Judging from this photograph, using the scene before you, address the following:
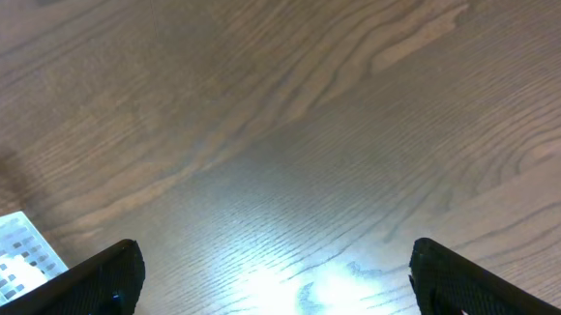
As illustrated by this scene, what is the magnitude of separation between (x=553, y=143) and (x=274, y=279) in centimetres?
35.1

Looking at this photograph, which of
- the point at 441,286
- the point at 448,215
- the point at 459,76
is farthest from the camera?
the point at 448,215

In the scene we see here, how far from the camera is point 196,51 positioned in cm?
34.2

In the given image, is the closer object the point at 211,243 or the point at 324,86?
the point at 324,86

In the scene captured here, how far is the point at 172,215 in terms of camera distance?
14.57 inches

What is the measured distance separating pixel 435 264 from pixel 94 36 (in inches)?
15.51

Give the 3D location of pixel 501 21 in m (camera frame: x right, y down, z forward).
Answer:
(0.236, -0.145, 0.335)

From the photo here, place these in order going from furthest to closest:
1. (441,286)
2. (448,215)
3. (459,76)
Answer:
(448,215)
(459,76)
(441,286)

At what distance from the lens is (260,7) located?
0.335 metres

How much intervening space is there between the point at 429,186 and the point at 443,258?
1.017ft

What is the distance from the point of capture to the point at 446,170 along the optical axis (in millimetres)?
359

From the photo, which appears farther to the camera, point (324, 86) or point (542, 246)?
point (542, 246)

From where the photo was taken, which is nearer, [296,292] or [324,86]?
[324,86]

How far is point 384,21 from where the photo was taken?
336 mm

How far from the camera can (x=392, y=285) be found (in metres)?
0.381

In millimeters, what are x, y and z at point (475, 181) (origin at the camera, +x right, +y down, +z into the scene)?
(221, 27, 361)

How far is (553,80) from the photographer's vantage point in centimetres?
34.4

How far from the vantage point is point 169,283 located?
1.256ft

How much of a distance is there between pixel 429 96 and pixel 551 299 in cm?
28.2

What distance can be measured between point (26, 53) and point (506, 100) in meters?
0.541

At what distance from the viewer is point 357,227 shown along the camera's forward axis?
0.370 m

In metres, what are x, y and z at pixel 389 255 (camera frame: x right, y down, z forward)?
(0.128, 0.115, 0.375)

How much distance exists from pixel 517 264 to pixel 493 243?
3.9 centimetres
